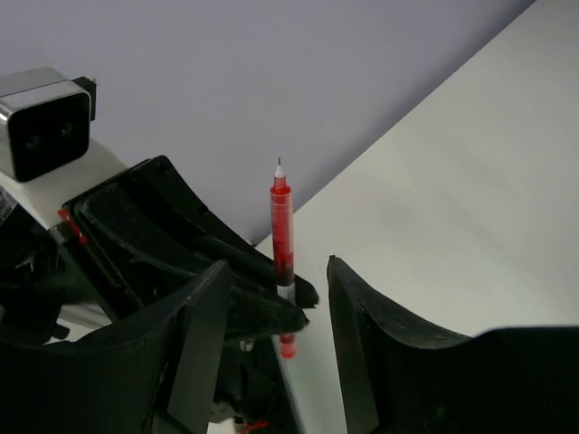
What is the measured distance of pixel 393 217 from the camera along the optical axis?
0.498 meters

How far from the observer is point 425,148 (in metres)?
0.522

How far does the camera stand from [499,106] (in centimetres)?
47.7

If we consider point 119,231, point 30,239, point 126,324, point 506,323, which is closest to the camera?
point 126,324

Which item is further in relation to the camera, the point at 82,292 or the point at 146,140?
the point at 146,140

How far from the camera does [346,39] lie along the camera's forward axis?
0.507 meters

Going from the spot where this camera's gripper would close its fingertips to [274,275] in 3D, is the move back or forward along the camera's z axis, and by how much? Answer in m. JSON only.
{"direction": "forward", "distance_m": 0.030}

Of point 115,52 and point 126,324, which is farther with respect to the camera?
point 115,52

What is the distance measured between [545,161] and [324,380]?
14.27 inches

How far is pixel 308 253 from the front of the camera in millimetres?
570

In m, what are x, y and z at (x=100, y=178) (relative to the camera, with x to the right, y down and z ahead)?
(-0.099, -0.021, 0.185)

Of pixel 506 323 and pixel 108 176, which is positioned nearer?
pixel 108 176

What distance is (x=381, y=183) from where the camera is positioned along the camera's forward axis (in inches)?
21.38

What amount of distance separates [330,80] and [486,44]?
270 mm

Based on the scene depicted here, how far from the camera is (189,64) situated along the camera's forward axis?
469 millimetres

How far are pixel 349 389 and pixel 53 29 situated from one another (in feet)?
1.623

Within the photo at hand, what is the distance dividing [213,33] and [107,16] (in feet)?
0.404

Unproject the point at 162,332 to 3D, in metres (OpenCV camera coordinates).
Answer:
(-0.027, 0.024, 0.075)

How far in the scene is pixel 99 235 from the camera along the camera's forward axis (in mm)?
168

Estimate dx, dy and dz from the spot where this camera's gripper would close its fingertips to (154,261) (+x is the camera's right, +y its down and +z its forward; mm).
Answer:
(-59, 1, 19)

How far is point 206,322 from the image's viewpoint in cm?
10.6

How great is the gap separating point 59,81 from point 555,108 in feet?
1.651

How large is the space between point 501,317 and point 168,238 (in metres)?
0.330

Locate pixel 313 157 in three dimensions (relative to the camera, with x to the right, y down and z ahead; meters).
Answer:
(0.038, -0.105, 0.611)

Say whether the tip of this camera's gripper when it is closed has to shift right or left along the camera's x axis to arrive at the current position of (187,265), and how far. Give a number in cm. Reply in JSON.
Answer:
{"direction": "left", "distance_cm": 4.5}

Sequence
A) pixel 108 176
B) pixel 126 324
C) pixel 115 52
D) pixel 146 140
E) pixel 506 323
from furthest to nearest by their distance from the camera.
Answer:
pixel 146 140 → pixel 115 52 → pixel 506 323 → pixel 108 176 → pixel 126 324

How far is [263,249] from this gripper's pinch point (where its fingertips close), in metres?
0.505
